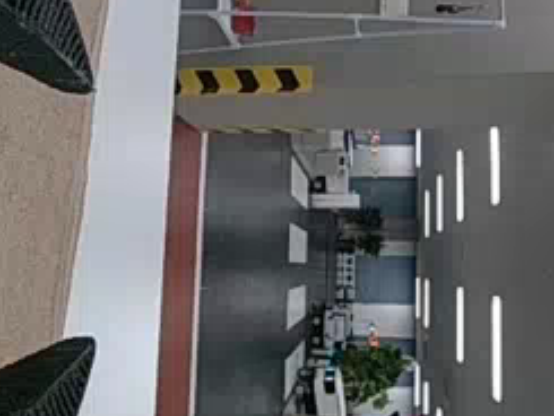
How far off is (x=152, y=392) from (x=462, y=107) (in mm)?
2291

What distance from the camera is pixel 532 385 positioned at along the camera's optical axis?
4711mm

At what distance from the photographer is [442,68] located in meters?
2.106

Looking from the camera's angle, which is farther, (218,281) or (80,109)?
(218,281)

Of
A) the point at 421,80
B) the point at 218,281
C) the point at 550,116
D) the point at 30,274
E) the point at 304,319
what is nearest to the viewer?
the point at 30,274

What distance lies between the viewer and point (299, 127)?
291.1cm

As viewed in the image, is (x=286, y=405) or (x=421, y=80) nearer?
(x=421, y=80)

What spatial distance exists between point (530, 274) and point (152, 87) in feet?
16.943

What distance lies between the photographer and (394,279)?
10691mm

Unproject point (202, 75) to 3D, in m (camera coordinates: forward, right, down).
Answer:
(2.319, -0.349, -0.621)

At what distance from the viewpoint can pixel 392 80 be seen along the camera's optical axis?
2.163 meters

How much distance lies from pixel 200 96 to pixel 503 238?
4769 millimetres

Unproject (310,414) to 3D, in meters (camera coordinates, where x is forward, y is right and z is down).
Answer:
(6.925, 0.486, 2.944)

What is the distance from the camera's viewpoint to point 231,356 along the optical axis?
3.971 metres

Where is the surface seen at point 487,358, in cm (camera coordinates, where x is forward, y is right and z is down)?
(652.7, 284.5, 203.5)

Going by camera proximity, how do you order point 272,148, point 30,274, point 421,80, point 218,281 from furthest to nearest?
point 272,148 > point 218,281 > point 421,80 > point 30,274

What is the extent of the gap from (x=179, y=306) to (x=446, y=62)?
1939 mm

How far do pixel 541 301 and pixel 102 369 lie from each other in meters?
4.906

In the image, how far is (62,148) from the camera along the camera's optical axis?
1.303 ft

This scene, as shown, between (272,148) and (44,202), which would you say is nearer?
(44,202)

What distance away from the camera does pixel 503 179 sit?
5.982 m

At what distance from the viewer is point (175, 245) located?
2799 mm

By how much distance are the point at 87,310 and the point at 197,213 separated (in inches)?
107.42
